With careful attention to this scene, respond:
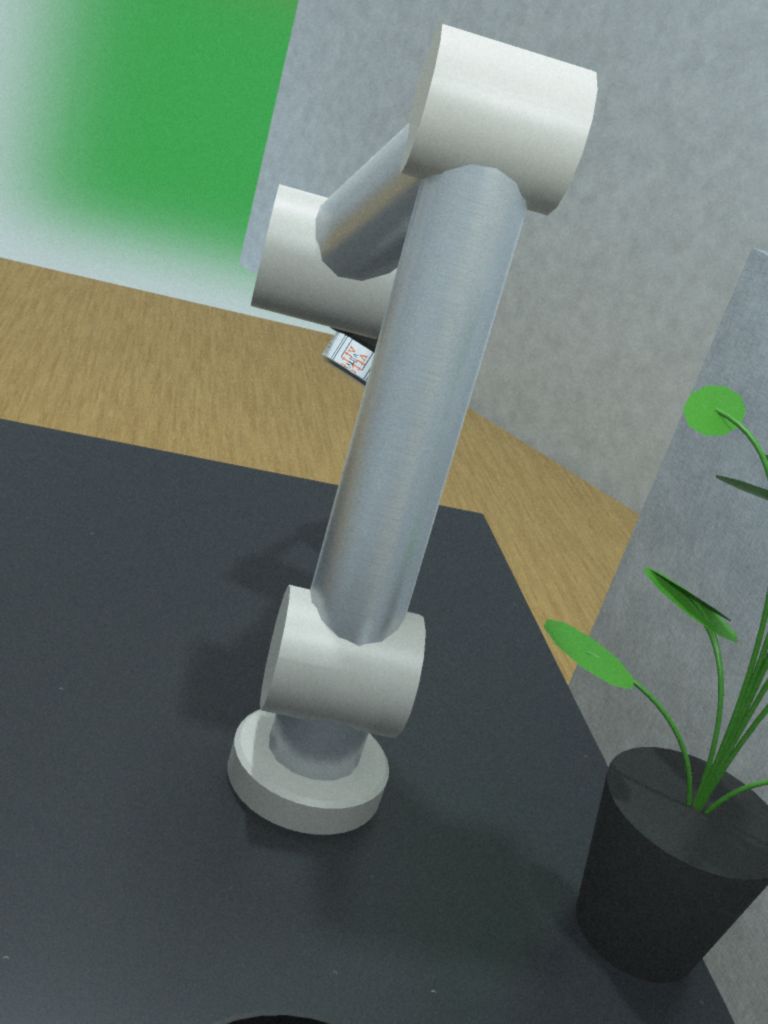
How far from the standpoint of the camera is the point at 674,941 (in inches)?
31.41

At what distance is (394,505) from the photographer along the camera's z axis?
0.797 m

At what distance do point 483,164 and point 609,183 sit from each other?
11.268ft

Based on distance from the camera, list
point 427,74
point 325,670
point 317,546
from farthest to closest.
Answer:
point 317,546 > point 325,670 > point 427,74

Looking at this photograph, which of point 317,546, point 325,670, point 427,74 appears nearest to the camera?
point 427,74

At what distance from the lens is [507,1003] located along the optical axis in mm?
769

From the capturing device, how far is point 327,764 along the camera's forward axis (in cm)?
86.9

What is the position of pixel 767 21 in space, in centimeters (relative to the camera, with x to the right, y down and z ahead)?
(122.1, -156.1, 345.9)

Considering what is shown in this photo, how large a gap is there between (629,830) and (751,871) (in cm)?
8.8

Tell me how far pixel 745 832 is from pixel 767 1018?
45.7 centimetres

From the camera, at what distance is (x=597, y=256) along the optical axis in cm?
400.6

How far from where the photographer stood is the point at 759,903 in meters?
1.183

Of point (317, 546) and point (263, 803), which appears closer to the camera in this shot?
point (263, 803)

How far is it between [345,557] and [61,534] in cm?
48.4

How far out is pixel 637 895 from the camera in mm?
792

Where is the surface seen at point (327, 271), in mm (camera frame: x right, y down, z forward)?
(-45, -191, 864)

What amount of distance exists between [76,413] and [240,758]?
267.7 cm

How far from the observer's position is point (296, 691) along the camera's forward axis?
0.822 metres

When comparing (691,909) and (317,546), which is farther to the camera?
(317,546)

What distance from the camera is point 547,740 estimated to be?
1082 mm

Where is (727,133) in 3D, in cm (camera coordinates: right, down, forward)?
(113.5, -125.0, 358.9)

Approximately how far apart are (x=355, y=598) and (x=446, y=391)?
170 millimetres
